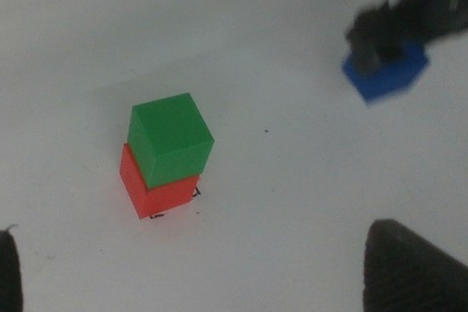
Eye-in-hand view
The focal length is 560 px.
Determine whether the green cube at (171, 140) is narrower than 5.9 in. Yep.
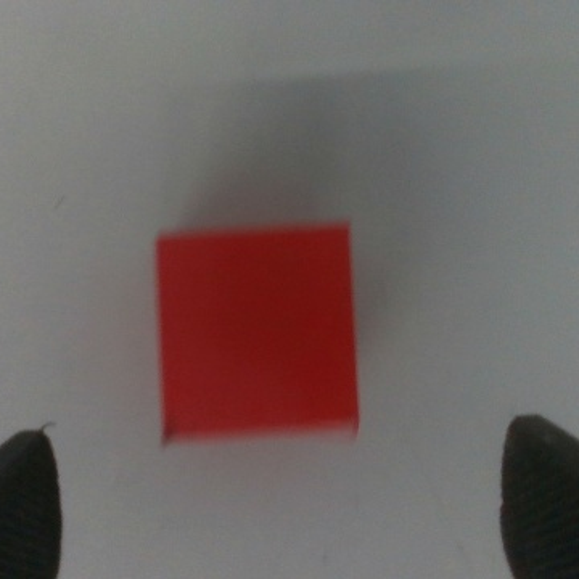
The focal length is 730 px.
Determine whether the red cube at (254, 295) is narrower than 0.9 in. Nope.
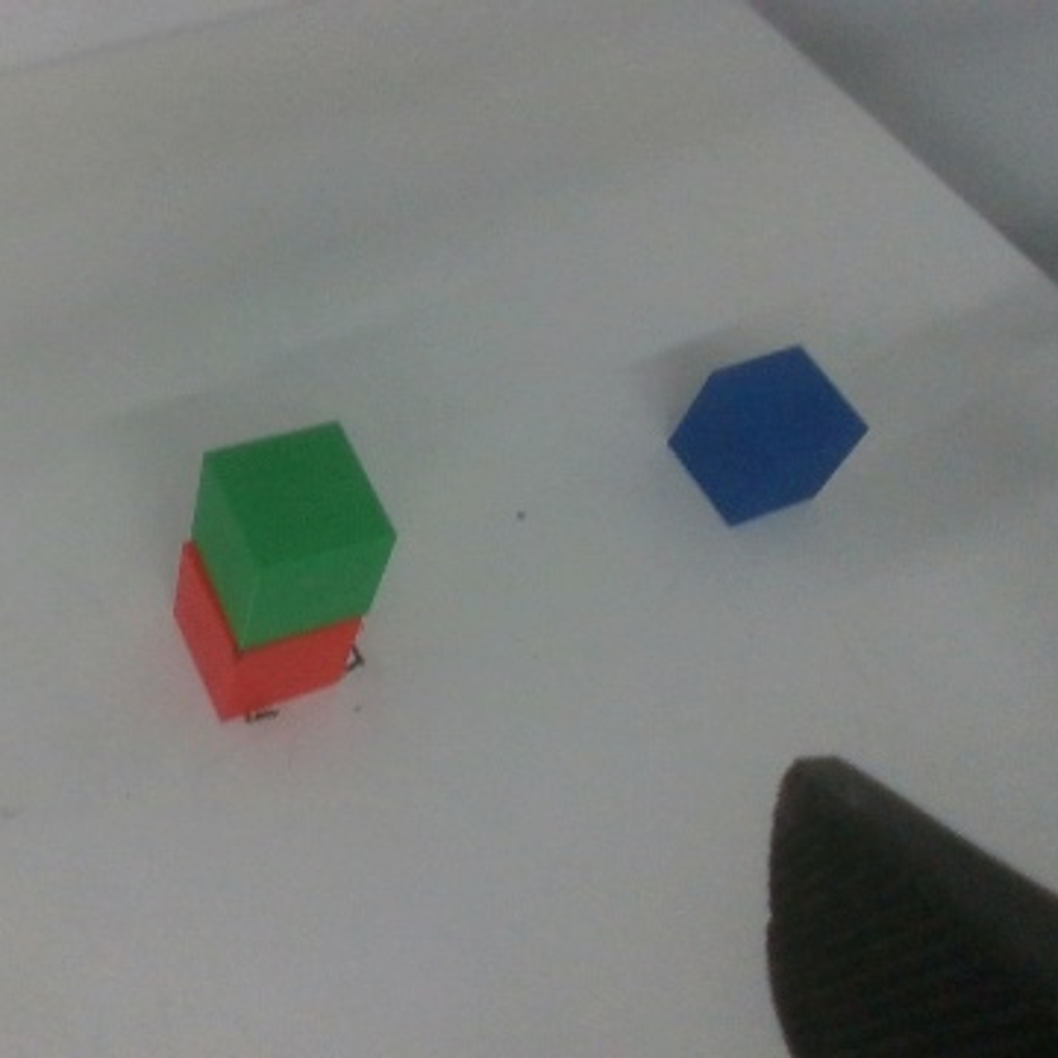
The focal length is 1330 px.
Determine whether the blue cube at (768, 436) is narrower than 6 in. Yep.
